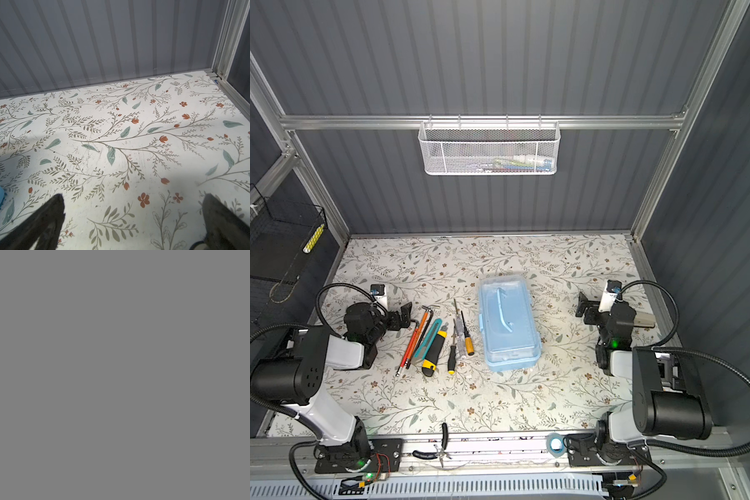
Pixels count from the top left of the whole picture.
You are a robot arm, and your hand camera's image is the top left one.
Question: Depth reading at the point at (86,117)?
Answer: Close to 33.8 cm.

Question: Along the viewing direction, how far away is the point at (177,124)?
Answer: Close to 27.4 cm.

Question: Camera distance of the point at (190,213)?
Answer: It's about 17.1 cm away.

Question: Need to know if the point at (241,94) is further from the camera than the point at (70,181). Reply YES or NO.
Answer: YES

Question: Find the depth of the point at (163,71).
Answer: 45.2 cm.

